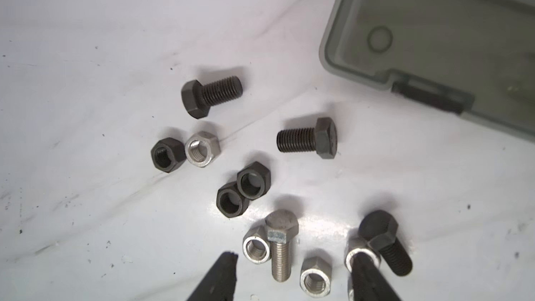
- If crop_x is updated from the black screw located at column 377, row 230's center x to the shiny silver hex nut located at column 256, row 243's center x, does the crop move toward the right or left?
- Left
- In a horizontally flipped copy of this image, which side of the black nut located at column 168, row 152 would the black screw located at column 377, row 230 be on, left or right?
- Left
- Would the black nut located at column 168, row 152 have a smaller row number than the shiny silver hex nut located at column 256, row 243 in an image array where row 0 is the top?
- Yes
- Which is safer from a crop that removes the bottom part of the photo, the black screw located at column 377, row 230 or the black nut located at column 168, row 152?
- The black nut
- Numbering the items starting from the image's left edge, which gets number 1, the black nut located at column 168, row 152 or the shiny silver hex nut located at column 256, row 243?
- The black nut
